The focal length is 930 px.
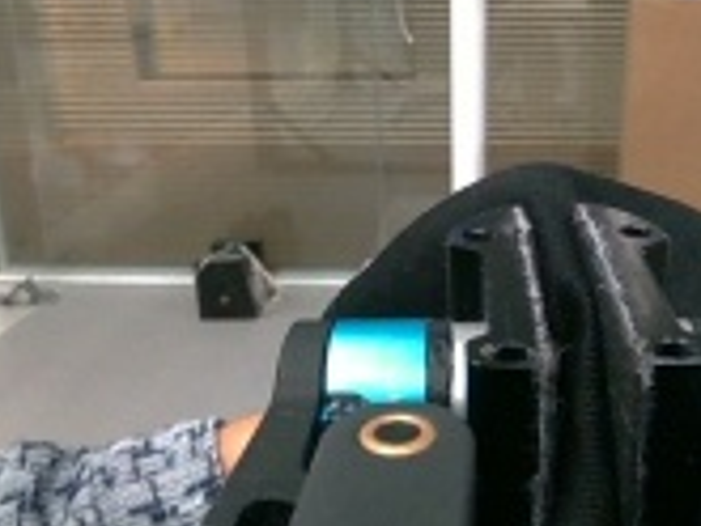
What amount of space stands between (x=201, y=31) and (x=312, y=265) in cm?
70.4

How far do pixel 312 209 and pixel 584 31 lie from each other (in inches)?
34.79

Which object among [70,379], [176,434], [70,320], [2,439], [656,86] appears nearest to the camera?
[176,434]

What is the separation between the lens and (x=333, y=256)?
264.2 centimetres

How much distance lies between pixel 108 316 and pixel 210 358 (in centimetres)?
43.4

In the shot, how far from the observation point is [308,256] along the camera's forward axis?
8.720 feet

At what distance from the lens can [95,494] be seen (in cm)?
39.4

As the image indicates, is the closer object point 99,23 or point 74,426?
point 74,426

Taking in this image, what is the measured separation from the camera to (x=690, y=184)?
169.6cm

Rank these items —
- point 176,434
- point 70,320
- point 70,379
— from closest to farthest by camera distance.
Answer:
point 176,434
point 70,379
point 70,320

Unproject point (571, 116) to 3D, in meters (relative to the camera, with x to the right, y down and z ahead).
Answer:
(0.575, -0.381, 2.345)

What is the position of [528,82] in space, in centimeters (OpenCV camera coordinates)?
(46.1, -46.5, 233.5)

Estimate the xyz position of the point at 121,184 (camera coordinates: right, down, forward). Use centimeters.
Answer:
(-64.2, -22.5, 270.5)

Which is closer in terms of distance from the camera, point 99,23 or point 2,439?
point 2,439

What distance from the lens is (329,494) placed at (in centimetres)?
6.5

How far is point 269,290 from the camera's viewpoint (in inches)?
96.76

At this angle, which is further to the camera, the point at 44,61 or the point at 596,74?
the point at 44,61

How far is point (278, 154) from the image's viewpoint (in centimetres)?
257.3

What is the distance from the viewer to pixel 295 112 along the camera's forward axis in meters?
2.523

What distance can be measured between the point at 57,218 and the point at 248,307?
2.471 ft

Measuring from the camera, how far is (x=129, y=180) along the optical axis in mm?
2692

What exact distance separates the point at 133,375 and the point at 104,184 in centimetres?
74.9

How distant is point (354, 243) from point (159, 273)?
0.591 m
